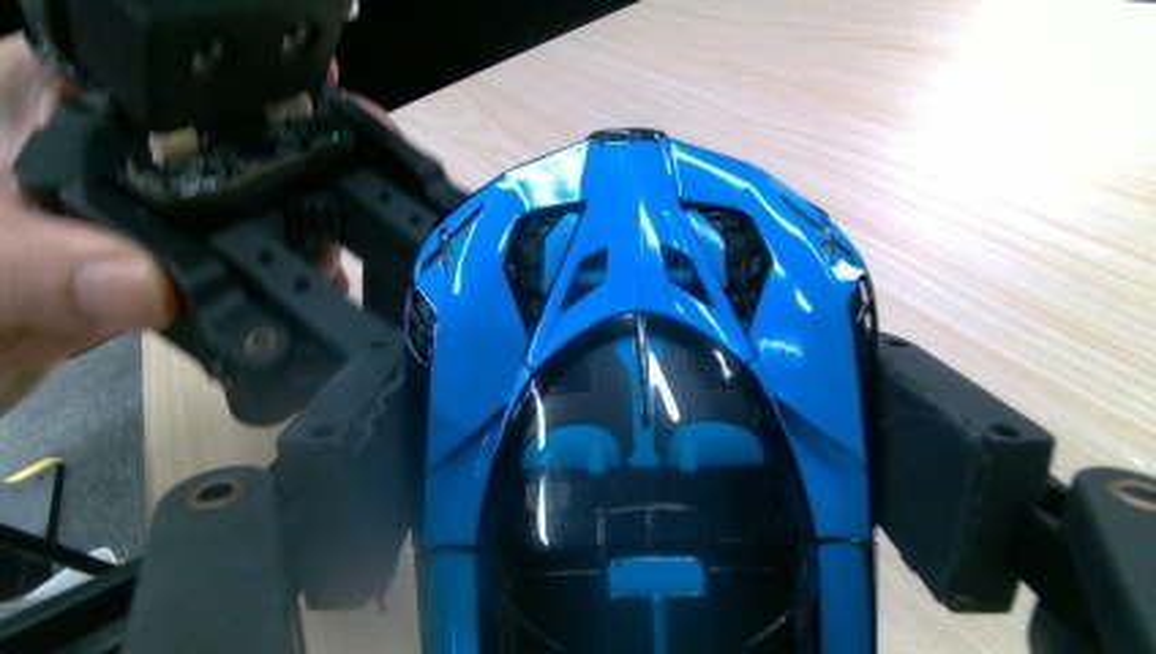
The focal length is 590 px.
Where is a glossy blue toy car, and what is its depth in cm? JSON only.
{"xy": [639, 314], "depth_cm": 7.3}
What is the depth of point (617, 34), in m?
0.520
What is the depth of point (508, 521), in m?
0.071
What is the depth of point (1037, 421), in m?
0.186
